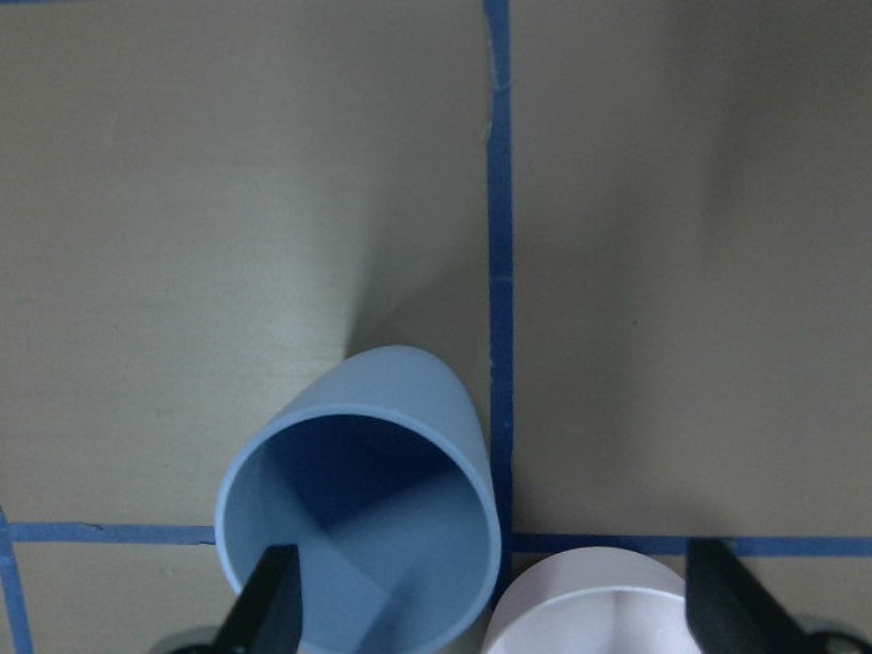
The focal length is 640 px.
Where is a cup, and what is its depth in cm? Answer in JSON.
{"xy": [368, 473], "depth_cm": 28.4}
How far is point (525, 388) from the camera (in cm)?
29.1
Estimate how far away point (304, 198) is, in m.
0.275
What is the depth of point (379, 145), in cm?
26.7
